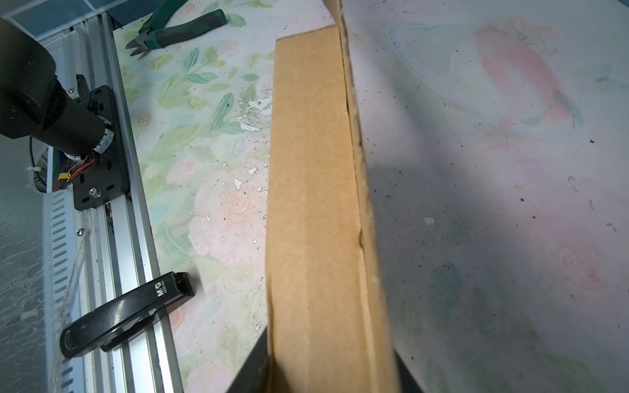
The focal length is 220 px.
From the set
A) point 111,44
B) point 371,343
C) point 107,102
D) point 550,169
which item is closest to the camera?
point 371,343

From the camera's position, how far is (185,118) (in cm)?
33.7

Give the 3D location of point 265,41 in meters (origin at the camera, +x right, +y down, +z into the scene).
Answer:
(-0.091, -0.256, 0.369)

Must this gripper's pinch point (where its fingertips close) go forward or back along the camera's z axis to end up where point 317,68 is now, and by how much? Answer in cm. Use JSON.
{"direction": "forward", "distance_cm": 2.3}

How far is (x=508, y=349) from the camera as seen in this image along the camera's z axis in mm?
205

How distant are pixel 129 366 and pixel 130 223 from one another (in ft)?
0.512

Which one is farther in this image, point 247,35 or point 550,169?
point 247,35

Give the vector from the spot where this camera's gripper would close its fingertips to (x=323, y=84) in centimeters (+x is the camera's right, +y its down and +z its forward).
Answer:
(0.3, -10.8, 1.8)

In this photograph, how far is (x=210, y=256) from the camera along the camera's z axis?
0.264m

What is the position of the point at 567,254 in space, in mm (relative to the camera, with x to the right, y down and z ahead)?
(250, 46, 223)

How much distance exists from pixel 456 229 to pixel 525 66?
0.799 feet

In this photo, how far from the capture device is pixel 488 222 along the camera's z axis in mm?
241

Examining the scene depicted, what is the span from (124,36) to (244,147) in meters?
0.361

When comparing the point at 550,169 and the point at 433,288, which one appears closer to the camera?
the point at 433,288

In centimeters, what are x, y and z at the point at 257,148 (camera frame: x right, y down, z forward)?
(-8.5, -7.3, 30.4)

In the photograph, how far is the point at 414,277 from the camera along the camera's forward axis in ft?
0.763

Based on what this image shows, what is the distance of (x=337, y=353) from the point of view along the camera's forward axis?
0.222ft

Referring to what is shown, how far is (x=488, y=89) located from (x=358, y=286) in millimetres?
348

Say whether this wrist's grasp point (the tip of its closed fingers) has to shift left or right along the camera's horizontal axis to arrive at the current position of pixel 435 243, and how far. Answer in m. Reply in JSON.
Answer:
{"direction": "right", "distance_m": 0.126}

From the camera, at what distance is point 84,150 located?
30.1 cm

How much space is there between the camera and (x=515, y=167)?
0.257 m

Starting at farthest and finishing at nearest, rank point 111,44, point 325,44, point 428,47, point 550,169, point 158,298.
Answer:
point 111,44 > point 428,47 > point 550,169 > point 158,298 > point 325,44

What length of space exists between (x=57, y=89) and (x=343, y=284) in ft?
1.282

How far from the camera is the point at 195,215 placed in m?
0.283

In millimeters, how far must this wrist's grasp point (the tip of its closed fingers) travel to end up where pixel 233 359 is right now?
186

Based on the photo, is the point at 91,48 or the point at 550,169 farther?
the point at 91,48

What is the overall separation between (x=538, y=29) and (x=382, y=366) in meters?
0.476
